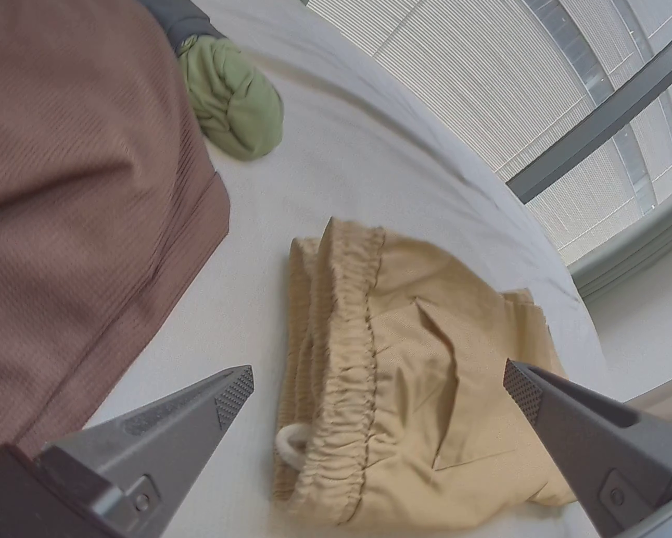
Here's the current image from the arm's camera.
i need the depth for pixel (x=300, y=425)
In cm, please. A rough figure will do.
12cm

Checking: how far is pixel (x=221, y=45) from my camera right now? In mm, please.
181mm

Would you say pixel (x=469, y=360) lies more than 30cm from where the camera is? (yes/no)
no

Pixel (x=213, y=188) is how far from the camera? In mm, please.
165mm

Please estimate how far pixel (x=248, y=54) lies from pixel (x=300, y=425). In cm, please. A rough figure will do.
39cm

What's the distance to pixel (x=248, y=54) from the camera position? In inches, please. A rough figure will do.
11in

